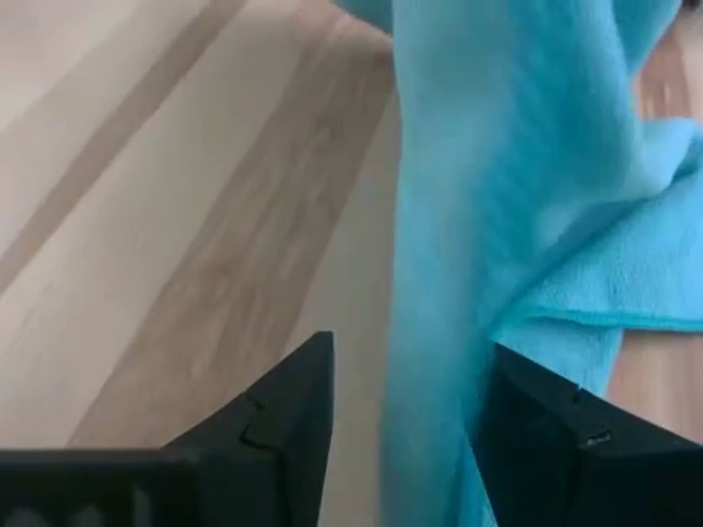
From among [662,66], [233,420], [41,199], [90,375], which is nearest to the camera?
[233,420]

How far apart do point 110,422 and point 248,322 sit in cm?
4.9

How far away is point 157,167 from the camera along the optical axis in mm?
185

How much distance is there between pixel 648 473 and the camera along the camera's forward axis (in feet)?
0.157

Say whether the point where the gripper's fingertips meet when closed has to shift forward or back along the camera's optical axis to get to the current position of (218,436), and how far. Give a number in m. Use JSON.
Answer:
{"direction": "back", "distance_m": 0.050}

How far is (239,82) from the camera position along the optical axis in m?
0.218

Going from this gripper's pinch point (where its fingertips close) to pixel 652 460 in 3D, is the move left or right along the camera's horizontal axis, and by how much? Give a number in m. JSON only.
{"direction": "right", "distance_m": 0.021}

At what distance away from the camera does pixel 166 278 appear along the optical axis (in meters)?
0.160

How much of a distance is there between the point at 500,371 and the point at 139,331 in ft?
0.376

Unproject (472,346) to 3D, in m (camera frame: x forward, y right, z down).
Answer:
(0.097, 0.024, 0.017)

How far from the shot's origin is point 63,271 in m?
0.156

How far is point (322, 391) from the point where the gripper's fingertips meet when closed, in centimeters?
3.1

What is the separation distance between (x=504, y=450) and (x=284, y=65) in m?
0.206

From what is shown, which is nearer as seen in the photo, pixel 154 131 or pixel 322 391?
pixel 322 391

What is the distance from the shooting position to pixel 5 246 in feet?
0.513

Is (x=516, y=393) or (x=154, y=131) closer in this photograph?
(x=516, y=393)

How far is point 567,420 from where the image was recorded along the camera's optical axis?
2.53 inches

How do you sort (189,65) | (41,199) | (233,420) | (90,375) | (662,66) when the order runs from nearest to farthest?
(233,420)
(90,375)
(41,199)
(189,65)
(662,66)

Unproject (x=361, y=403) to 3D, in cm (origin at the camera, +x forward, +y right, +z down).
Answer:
(14.9, 0.3, 4.4)

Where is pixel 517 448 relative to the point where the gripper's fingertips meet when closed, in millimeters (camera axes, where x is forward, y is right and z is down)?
(-34, 17, 10)

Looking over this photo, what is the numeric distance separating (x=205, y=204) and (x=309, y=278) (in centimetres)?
5.0

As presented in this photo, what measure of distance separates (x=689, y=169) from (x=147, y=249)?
0.232 metres

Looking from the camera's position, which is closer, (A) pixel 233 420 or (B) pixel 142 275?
(A) pixel 233 420

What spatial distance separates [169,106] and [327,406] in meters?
0.166

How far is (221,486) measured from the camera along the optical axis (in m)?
0.037

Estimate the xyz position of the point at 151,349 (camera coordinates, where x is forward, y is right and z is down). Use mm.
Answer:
(147, -62, 27)

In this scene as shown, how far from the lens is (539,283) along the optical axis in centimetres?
17.2
